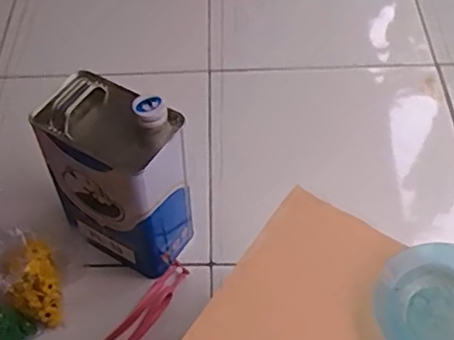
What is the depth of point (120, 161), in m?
0.73
